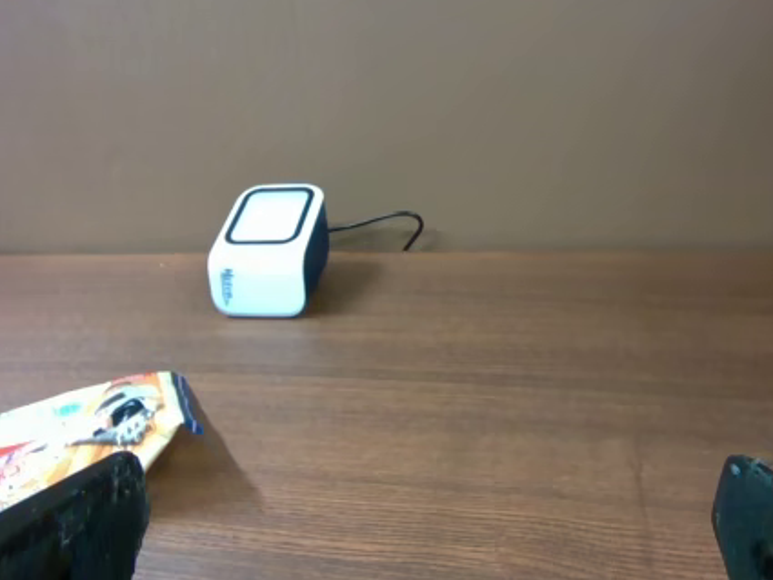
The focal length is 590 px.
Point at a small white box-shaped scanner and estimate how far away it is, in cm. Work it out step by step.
Pixel: (268, 251)
Edge pixels: (211, 250), (328, 250)
Size in the image = 328 - 211 = 117 px
Real size ~ 10.3 cm
Depth = focal length * real size / size in the image = 590 * 10.3 / 117 = 51.9 cm
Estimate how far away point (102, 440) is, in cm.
34.1
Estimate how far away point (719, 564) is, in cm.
28.1
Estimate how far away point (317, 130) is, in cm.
61.4
